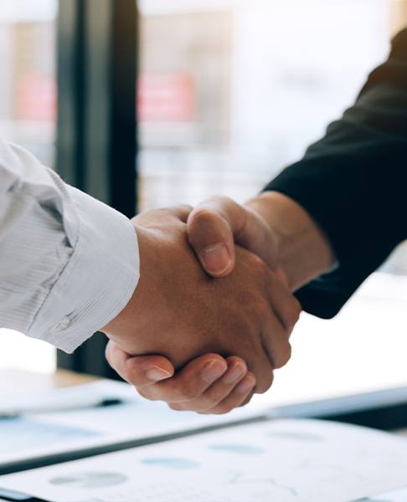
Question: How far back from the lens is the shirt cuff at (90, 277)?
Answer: approx. 94.9 cm

